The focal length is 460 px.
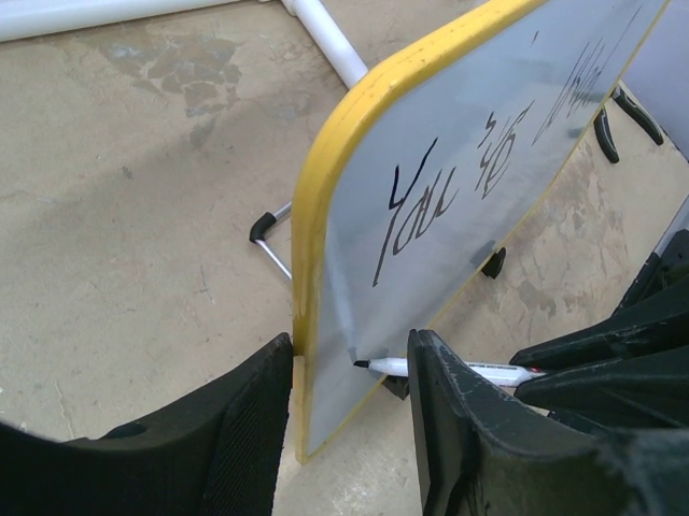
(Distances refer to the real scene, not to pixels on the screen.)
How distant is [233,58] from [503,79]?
13.26 inches

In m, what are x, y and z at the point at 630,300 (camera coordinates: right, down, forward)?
(0.313, 0.047, 0.479)

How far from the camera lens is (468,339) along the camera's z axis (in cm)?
39.6

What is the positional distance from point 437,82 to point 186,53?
36.0 cm

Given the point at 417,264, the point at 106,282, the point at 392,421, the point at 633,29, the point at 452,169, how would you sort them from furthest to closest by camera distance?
the point at 392,421, the point at 106,282, the point at 633,29, the point at 417,264, the point at 452,169

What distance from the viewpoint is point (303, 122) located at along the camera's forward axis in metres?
0.413

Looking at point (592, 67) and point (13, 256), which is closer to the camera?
point (592, 67)

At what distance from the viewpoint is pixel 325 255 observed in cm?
10.8

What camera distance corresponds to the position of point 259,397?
107mm

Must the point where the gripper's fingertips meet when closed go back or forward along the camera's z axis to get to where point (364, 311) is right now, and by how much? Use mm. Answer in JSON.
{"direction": "forward", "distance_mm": 18}

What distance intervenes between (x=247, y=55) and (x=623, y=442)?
44.2 centimetres

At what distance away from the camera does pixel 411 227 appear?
0.489 ft

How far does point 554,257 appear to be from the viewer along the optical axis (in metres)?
0.465

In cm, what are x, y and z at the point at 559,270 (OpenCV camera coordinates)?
(22.3, 1.3, 46.1)

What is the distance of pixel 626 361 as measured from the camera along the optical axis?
0.186 meters

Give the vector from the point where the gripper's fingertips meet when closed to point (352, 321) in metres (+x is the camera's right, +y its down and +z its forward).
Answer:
(-0.001, -0.003, 0.014)

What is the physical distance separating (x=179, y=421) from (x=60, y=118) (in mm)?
337

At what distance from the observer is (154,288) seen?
0.325 meters

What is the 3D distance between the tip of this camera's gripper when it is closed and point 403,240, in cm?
3.5

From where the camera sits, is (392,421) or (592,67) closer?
(592,67)

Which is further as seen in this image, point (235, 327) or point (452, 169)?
point (235, 327)

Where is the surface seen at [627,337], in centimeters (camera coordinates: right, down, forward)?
(12.7, 3.5, 19.6)

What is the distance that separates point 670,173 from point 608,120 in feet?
0.384

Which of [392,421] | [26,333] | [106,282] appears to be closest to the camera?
[26,333]

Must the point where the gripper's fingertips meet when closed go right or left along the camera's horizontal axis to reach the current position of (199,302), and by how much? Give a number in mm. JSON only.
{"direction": "left", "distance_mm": 105}

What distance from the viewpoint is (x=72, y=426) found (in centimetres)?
28.3

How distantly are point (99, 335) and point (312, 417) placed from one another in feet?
0.550
